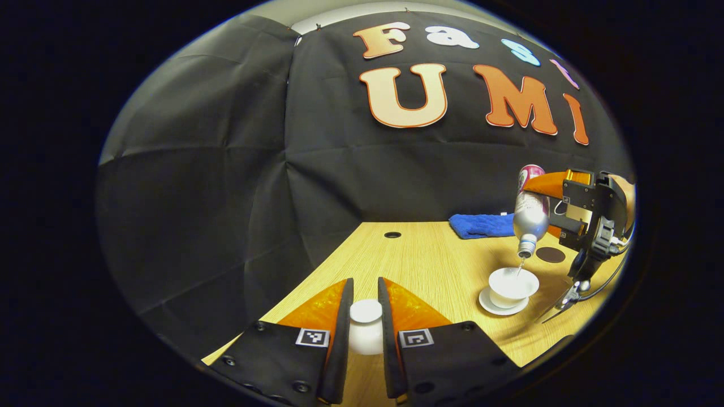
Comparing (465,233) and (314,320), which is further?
(465,233)

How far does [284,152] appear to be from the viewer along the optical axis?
2.026ft

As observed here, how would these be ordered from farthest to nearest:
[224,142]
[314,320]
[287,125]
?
[287,125]
[224,142]
[314,320]

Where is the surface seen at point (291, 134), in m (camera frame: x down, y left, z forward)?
(-0.324, 0.280, 0.620)

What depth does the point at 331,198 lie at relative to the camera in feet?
2.263

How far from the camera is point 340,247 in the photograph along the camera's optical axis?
502 mm

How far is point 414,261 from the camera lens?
1.289 ft

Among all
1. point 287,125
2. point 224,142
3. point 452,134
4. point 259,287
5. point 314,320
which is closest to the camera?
point 314,320

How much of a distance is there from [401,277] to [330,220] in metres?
0.448

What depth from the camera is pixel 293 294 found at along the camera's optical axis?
0.262 m

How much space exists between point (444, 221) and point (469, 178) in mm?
210

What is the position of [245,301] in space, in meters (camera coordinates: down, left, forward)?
(0.307, 0.338, 0.370)

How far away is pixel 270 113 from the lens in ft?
1.654

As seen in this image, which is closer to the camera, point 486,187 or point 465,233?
point 465,233

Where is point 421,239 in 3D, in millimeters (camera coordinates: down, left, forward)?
(113, -177, 523)

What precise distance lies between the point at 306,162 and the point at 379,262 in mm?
487

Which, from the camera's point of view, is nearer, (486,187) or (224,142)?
(224,142)

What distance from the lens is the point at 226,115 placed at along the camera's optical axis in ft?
1.078

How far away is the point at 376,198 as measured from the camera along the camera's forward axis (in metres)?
0.667

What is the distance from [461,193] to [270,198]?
2.186ft

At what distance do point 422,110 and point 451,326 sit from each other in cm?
66.8

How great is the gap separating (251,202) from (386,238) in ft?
1.420

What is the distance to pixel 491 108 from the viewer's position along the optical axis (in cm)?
41.8
